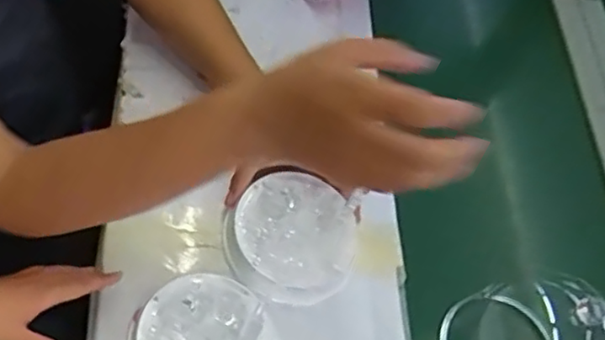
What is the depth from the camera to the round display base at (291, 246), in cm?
70.2
